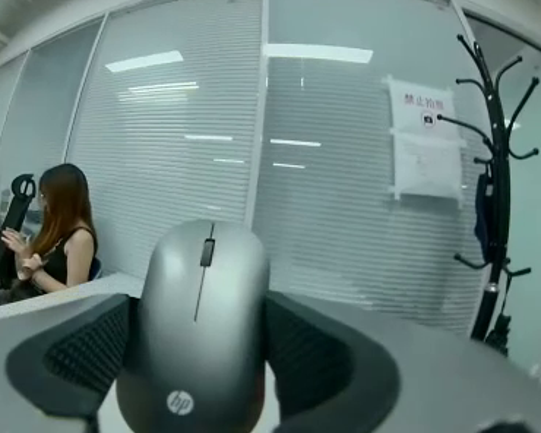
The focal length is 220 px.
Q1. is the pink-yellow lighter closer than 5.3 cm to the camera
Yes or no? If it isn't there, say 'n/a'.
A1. n/a

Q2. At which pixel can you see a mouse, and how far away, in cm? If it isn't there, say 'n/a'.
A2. (199, 335), 7.7 cm

